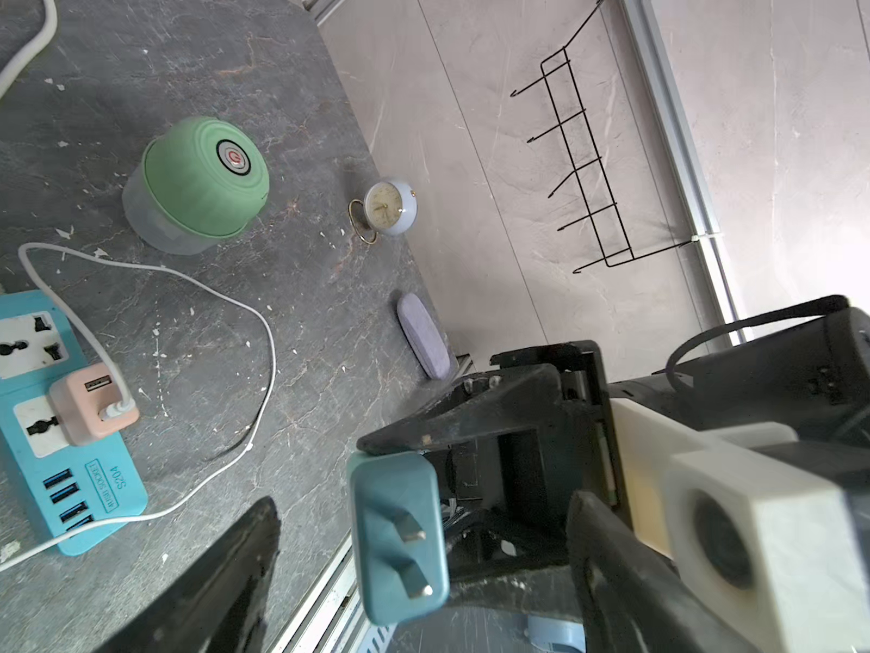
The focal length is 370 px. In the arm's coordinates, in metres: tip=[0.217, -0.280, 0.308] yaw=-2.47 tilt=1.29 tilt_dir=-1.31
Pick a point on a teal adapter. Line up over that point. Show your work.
Teal adapter: at (397, 537)
Spot straight below the gripper: (76, 554)
Gap right in the image ≈ 0.020 m
Gap up in the image ≈ -0.002 m
Image right, in the arm's axes = (cos(yaw), sin(yaw)) = (cos(-2.47), sin(-2.47)) = (-0.783, -0.622)
Image up, in the arm's axes = (-sin(yaw), cos(yaw)) = (0.622, -0.783)
Move = gap right * image right + gap up * image up = 0.020 * (-0.783, -0.622) + (-0.002) * (0.622, -0.783) = (-0.017, -0.011) m
New position = tip + move = (0.217, -0.280) + (-0.017, -0.011) = (0.200, -0.291) m
Length of the move = sqrt((-0.017)^2 + (-0.011)^2) = 0.02025 m
Lined up before moving (within 0.02 m)? 0.02025 >= 0.02, so no
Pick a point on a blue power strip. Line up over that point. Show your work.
Blue power strip: at (45, 423)
Spot straight below the gripper: (76, 554)
Gap right in the image ≈ -0.045 m
Gap up in the image ≈ 0.064 m
Image right, in the arm's axes = (cos(yaw), sin(yaw)) = (cos(-2.47), sin(-2.47)) = (-0.783, -0.622)
Image up, in the arm's axes = (-sin(yaw), cos(yaw)) = (0.622, -0.783)
Move = gap right * image right + gap up * image up = -0.045 * (-0.783, -0.622) + 0.064 * (0.622, -0.783) = (0.075, -0.022) m
New position = tip + move = (0.217, -0.280) + (0.075, -0.022) = (0.292, -0.302) m
Length of the move = sqrt(0.075^2 + (-0.022)^2) = 0.078 m
Lined up before moving (within 0.02 m)? 0.078 >= 0.02, so no
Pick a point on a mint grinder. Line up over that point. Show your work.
Mint grinder: at (198, 181)
Spot straight below the gripper: (76, 554)
Gap right in the image ≈ -0.046 m (measured in the arm's xy plane; from this camera angle, the point appears right of the landing spot)
Gap up in the image ≈ 0.223 m
Image right, in the arm's axes = (cos(yaw), sin(yaw)) = (cos(-2.47), sin(-2.47)) = (-0.783, -0.622)
Image up, in the arm's axes = (-sin(yaw), cos(yaw)) = (0.622, -0.783)
Move = gap right * image right + gap up * image up = -0.046 * (-0.783, -0.622) + 0.223 * (0.622, -0.783) = (0.175, -0.146) m
New position = tip + move = (0.217, -0.280) + (0.175, -0.146) = (0.392, -0.426) m
Length of the move = sqrt(0.175^2 + (-0.146)^2) = 0.228 m
Lined up before moving (within 0.02 m)? 0.228 >= 0.02, so no
